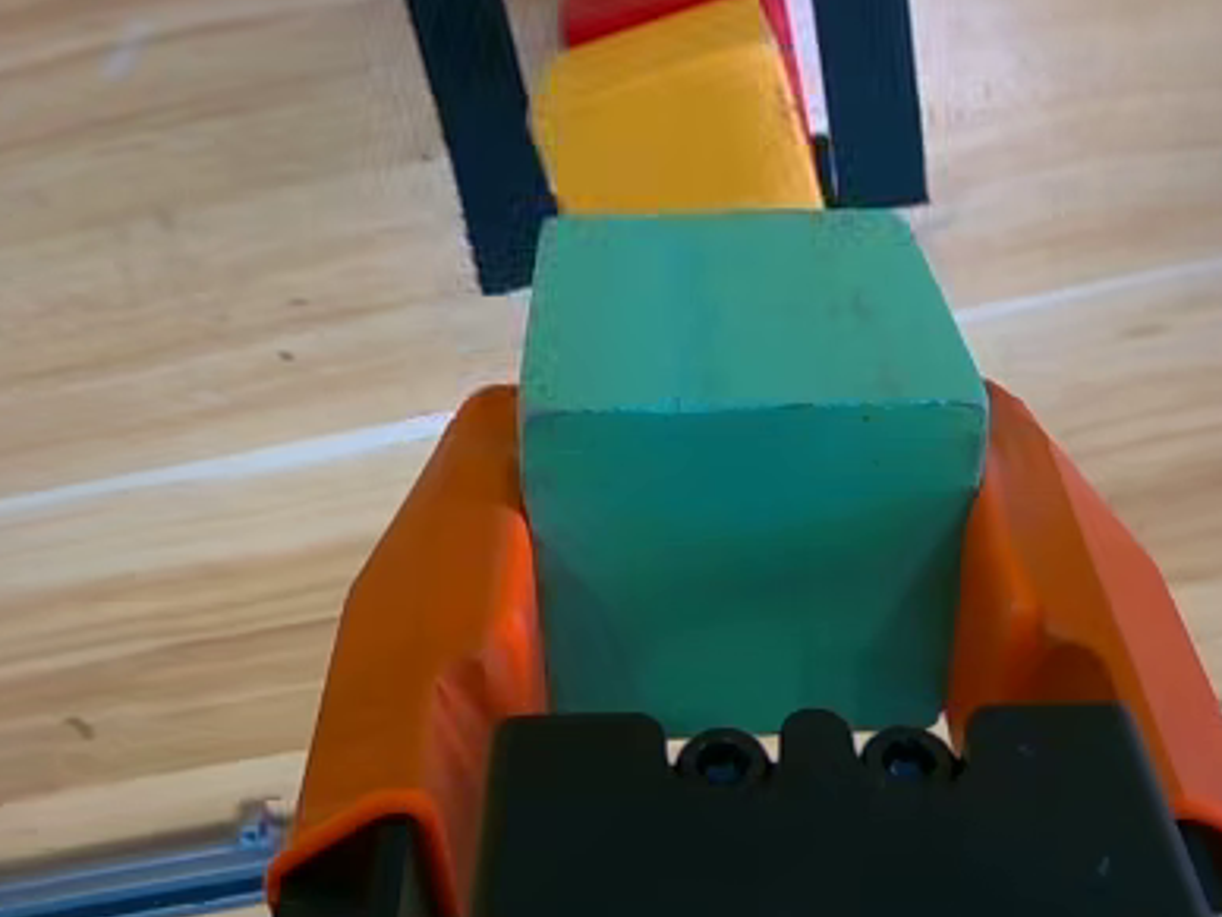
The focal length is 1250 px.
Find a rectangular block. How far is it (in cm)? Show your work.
Pixel: (754, 395)
Opposite edges: (524, 478), (981, 464)
Apparent size = √((981 - 524)² + (478 - 464)²) = 457 px
True size ≈ 4.1 cm
Depth = focal length · true size / apparent size = 1250 · 4.1 / 457 = 11.2 cm
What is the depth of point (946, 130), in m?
0.270
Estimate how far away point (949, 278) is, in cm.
28.4
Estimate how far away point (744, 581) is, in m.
0.118
